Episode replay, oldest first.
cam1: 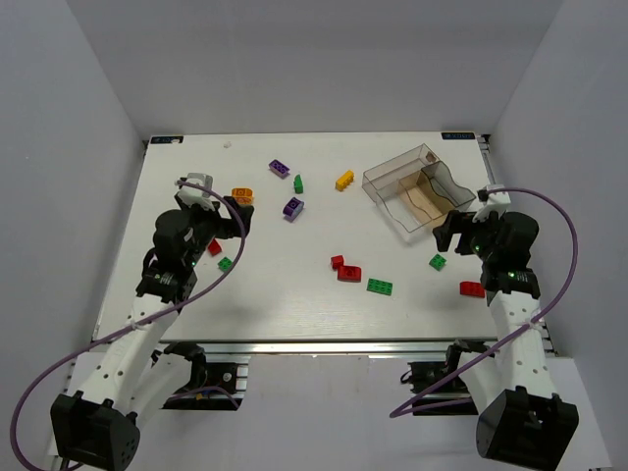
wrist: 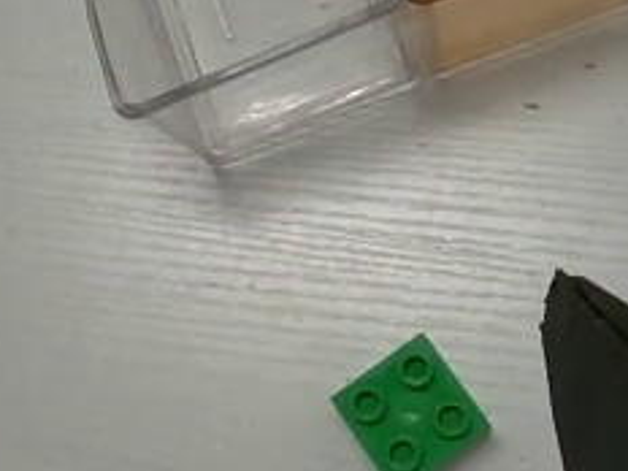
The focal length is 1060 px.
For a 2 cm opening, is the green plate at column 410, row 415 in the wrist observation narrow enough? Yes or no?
no
